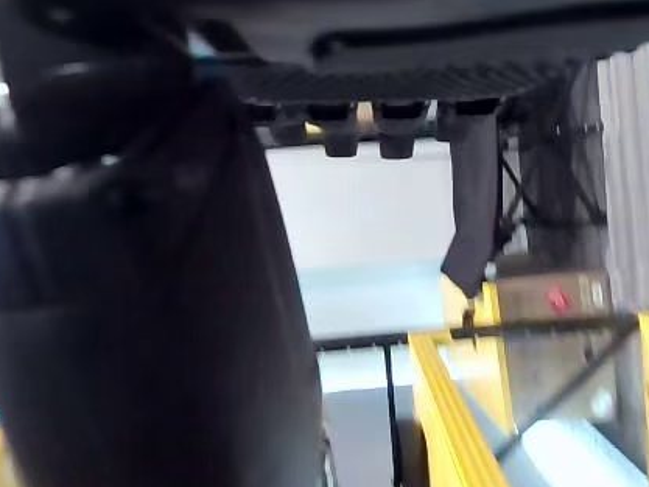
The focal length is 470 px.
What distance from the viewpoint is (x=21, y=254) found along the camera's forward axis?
4.6cm

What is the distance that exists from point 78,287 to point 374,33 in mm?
43

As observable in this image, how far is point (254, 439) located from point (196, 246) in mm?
28

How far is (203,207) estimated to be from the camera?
54mm

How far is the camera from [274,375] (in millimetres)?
67

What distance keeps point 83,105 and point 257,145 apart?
0.023m

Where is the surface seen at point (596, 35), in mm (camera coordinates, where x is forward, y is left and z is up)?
(57, -34, 26)

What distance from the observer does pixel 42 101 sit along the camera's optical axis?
50 millimetres

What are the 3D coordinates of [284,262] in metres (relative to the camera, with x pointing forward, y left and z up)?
(0.070, 0.006, -0.003)

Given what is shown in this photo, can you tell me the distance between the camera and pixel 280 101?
3.00 inches

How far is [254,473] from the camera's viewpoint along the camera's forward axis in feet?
0.217

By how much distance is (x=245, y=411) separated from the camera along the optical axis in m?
0.063

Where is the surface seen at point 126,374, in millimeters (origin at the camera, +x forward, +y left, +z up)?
(53, 22, -14)

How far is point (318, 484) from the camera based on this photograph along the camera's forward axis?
81 millimetres

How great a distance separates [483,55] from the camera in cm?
6.0

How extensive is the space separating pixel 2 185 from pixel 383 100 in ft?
0.182

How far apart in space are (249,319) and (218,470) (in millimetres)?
19
